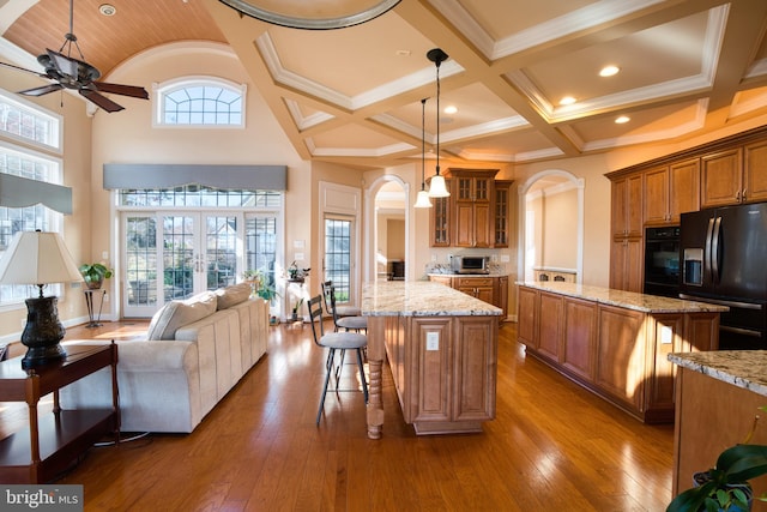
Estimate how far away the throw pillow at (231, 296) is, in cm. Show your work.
Endpoints: (216, 301), (251, 290)
True span ≈ 36.7 cm
Span in pixels = √((251 − 216)² + (301 − 290)²) = 37 px
Focal length ≈ 340 px
Distance = focal length × true span / span in pixels = 340 × 36.7 / 37 = 337.2 cm
